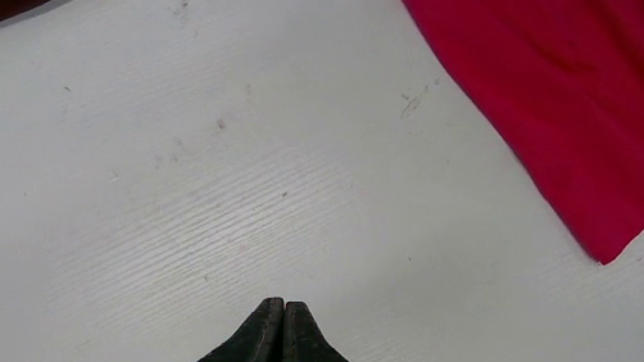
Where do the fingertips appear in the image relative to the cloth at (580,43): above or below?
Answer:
below
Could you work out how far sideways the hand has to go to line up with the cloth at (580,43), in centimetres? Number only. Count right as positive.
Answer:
+20
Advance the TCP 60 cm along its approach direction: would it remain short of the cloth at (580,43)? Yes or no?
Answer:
no
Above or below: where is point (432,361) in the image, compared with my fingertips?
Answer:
below
